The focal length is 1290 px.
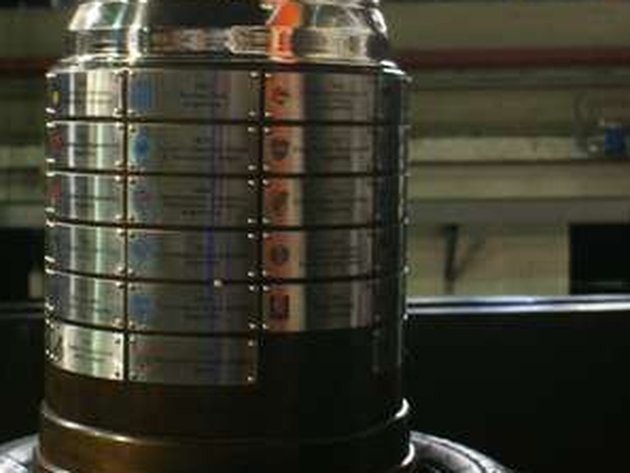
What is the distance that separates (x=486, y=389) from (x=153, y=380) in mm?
1367

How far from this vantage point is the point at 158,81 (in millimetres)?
1047

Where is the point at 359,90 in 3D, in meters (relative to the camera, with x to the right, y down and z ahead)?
(0.04, -0.12, 1.09)

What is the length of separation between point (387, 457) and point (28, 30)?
18.2 feet

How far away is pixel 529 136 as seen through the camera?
6.13m

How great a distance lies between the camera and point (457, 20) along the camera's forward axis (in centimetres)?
635

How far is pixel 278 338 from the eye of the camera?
3.53 feet

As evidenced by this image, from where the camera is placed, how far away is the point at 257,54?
105 centimetres

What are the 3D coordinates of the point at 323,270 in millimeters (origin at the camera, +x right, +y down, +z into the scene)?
(7, 28, 1085)

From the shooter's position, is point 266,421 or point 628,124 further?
point 628,124

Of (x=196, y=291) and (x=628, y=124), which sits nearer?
(x=196, y=291)

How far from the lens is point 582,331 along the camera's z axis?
2.38 metres

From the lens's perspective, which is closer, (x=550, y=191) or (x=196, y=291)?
(x=196, y=291)

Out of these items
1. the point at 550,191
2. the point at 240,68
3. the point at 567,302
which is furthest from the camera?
the point at 550,191

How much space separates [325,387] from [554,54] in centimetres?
519

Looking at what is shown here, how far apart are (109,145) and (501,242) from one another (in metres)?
5.09

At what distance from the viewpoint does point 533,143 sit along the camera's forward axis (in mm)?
6009

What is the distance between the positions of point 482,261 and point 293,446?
5.04 m

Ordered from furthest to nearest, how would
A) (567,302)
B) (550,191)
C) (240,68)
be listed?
(550,191) → (567,302) → (240,68)

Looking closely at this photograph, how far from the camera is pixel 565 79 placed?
20.3 ft

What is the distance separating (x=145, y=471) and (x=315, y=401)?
0.15 meters

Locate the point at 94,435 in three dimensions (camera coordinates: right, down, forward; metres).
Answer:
(-0.19, 0.17, 1.12)

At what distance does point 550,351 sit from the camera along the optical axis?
238cm
